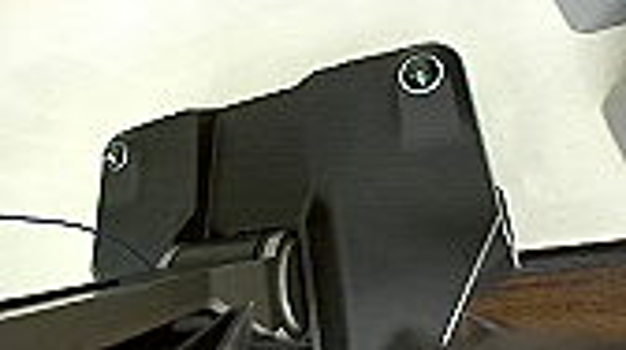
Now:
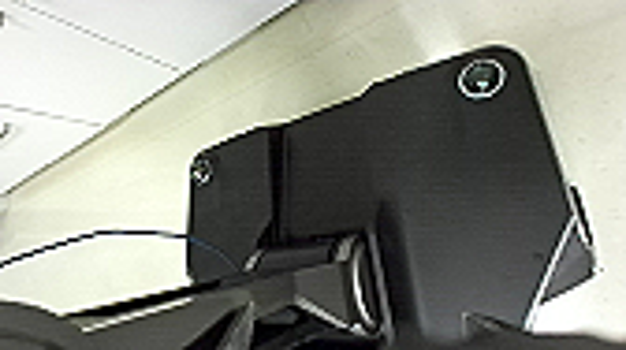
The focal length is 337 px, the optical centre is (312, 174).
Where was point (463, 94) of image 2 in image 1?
[403, 89]
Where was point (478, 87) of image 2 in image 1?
[418, 82]
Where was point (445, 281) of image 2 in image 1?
[375, 279]
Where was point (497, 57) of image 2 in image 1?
[436, 53]
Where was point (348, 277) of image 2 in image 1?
[274, 275]
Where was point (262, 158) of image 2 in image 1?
[189, 143]
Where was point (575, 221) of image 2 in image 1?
[500, 222]
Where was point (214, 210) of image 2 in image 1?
[129, 200]
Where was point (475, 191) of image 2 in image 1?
[409, 188]
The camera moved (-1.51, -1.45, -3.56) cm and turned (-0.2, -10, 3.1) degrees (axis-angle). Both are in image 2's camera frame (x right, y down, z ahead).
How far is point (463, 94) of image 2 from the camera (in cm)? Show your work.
Match in image 1: (403, 89)
Lens distortion: small
With the camera's turn undone = (403, 89) rotated by (0.2, 10, -3.1) degrees = (465, 75)
Shift in y = 75 - 94 = -19 px
Pixels from centre = 75 - 174 = -99 px
Depth = (focal length × move down - pixels from centre × move ahead) / shift = (337 × (-1.45) - (-99) × (-3.56)) / (-19) = (-488.65 - 352.44) / (-19) = -841.09 / (-19) = 44.3 cm
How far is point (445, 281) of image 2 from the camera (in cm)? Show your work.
Match in image 1: (375, 279)
Lens distortion: small
With the camera's turn undone = (375, 279) rotated by (0.2, 10, -3.1) degrees = (444, 278)
Shift in y = 278 - 281 = -3 px, too small to triangulate
Estimated depth ≈ 42.1 cm
